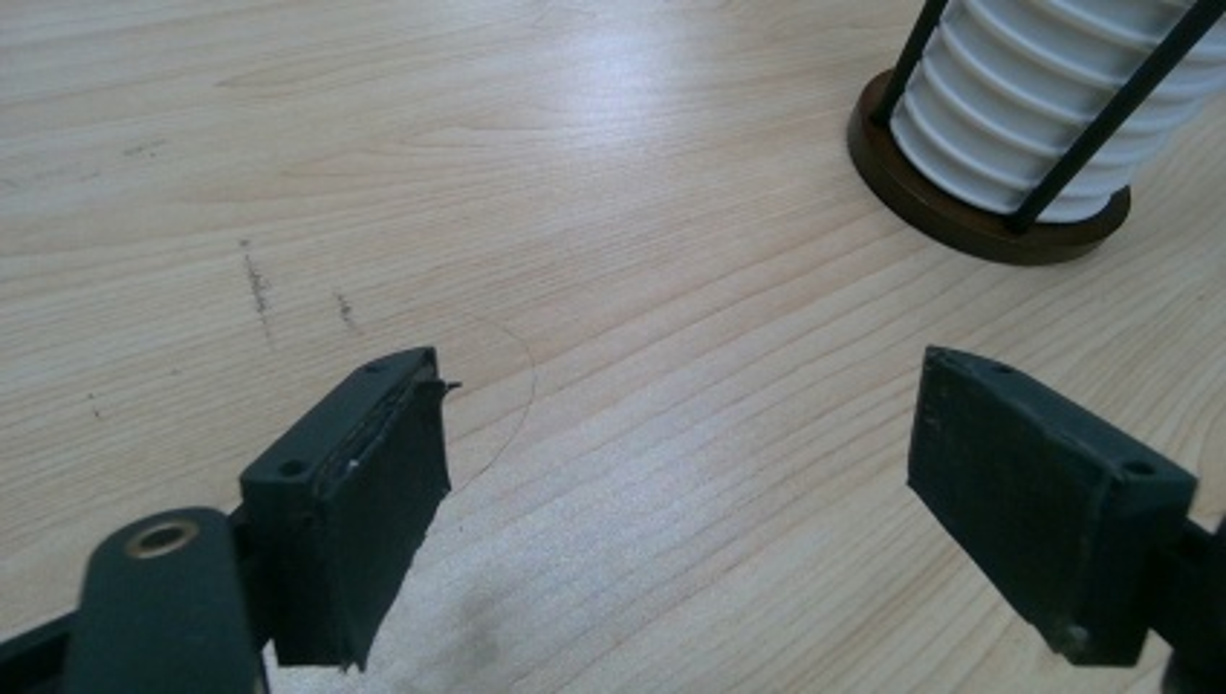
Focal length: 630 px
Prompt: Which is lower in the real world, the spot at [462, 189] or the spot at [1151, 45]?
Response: spot at [462, 189]

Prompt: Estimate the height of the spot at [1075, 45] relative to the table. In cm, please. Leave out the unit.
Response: 6.9

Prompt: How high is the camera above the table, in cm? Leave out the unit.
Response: 15.3

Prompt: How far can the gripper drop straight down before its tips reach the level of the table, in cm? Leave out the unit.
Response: 5.6

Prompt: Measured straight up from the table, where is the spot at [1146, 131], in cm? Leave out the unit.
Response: 5.1

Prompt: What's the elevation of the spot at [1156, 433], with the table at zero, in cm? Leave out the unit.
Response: 0.0

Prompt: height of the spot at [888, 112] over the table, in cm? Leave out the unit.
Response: 1.8

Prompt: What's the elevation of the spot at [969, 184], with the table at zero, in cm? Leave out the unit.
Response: 1.9

